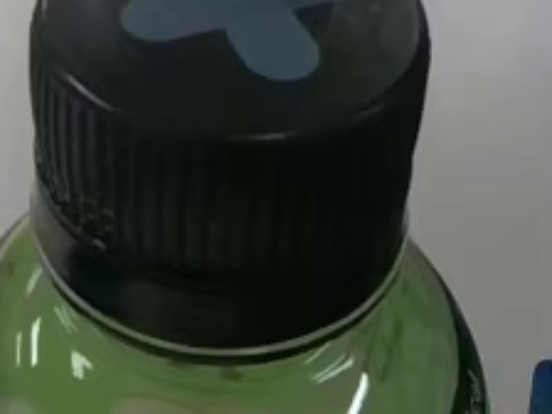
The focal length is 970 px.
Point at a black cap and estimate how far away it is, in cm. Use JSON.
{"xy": [205, 129], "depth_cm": 6.3}
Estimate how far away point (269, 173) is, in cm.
6.4
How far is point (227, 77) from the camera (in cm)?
6.6
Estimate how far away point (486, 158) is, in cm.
35.5
